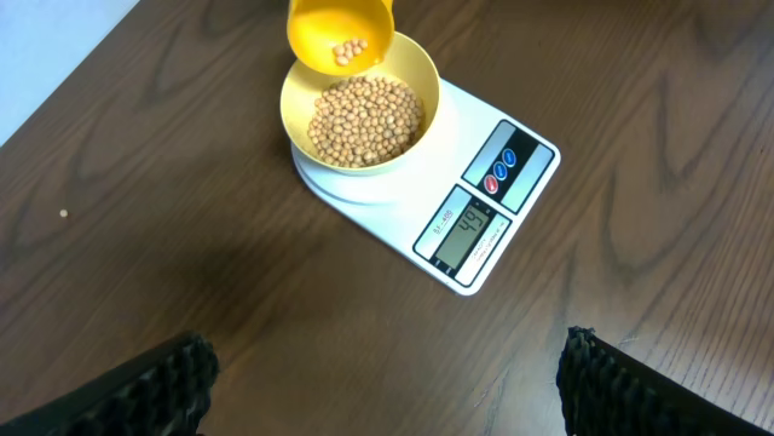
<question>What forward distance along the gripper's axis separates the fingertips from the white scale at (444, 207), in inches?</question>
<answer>about 8.7 inches</answer>
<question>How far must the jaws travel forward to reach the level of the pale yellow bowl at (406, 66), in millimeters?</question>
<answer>about 265 millimeters</answer>
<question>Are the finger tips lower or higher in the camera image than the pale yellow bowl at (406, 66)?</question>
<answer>lower</answer>
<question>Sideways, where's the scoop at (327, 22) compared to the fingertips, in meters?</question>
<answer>left: 0.038 meters</answer>
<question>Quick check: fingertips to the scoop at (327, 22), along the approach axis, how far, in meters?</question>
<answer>about 0.198 meters</answer>
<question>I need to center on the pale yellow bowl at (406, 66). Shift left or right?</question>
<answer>right</answer>
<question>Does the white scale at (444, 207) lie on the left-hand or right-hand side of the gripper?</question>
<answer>right</answer>
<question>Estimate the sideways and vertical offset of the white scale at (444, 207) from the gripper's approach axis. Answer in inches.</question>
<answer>right: 1.7 inches and down: 2.4 inches</answer>
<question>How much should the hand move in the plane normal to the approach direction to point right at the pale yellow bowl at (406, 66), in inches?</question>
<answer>right: 0.5 inches and up: 1.7 inches</answer>
